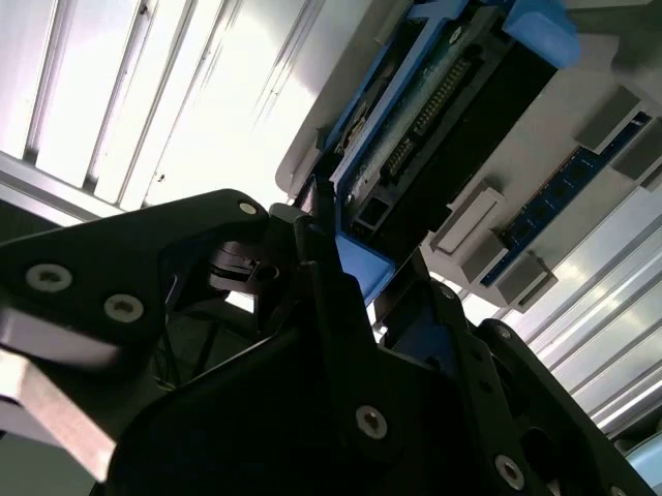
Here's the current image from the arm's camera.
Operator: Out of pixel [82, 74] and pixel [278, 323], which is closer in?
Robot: Pixel [278, 323]
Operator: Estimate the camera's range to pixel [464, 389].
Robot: 0.081 m
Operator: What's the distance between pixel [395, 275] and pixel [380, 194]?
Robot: 0.030 m
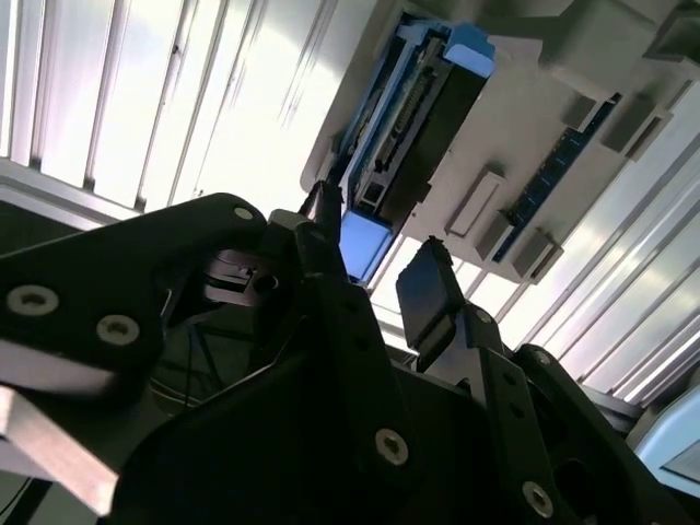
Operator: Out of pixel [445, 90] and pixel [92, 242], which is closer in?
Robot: Pixel [92, 242]
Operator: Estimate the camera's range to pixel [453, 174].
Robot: 0.317 m
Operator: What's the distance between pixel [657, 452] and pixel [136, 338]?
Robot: 0.526 m
